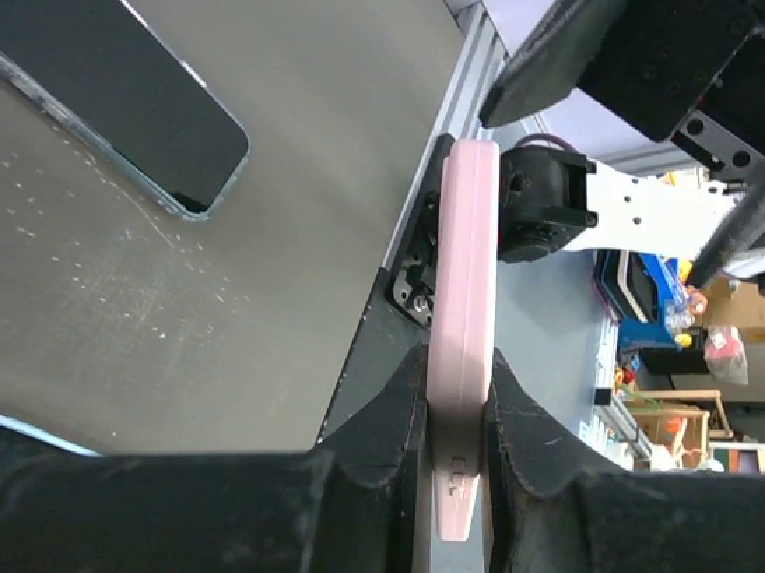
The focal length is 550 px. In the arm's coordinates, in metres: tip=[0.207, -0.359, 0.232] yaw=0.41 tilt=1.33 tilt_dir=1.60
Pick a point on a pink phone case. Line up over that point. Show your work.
Pink phone case: pixel (462, 345)
Spot straight below the gripper: (96, 389)
Offset right in the image ≈ -0.041 m (measured in the arm's xy plane; from this camera angle, the point appears right of the landing spot)
Offset up in the image ≈ -0.003 m
Image right, in the arm's axes = (cos(yaw), sin(yaw)) = (cos(0.41), sin(0.41)) = (0.917, 0.399)
Image up, in the arm's axes = (-sin(yaw), cos(yaw)) = (-0.399, 0.917)
Move = offset right × image right + offset up × image up = -0.041 × (0.917, 0.399) + (-0.003) × (-0.399, 0.917) = (-0.036, -0.019) m
Goal = tip + move = (0.207, -0.359) + (-0.036, -0.019) = (0.171, -0.378) m
Length of the move = √((-0.036)² + (-0.019)²) = 0.041 m
Lined up before moving (within 0.02 m)? 0.041 ≥ 0.02, so no
